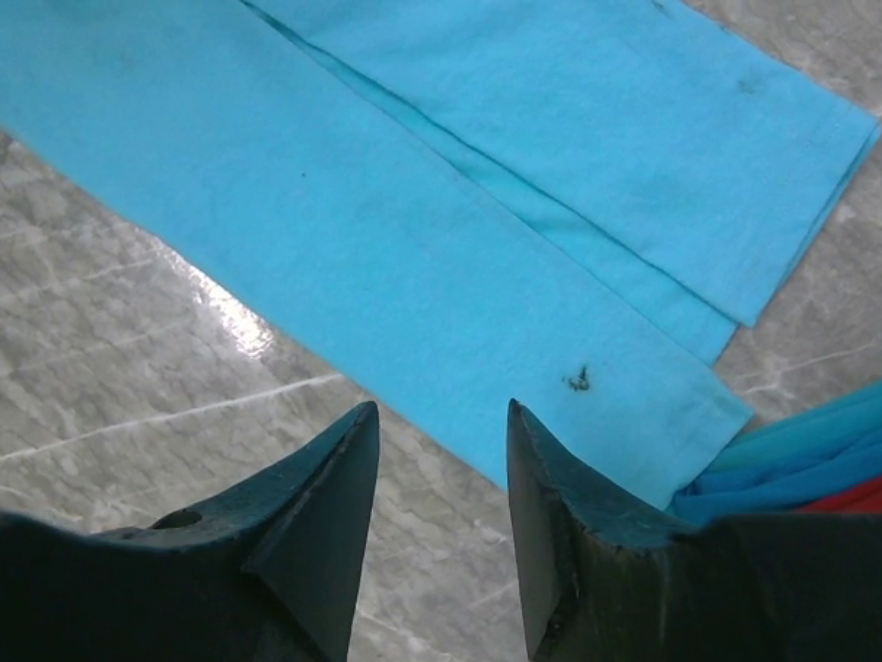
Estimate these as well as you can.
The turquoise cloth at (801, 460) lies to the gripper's right.
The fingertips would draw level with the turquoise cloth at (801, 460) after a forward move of 3.7 centimetres.
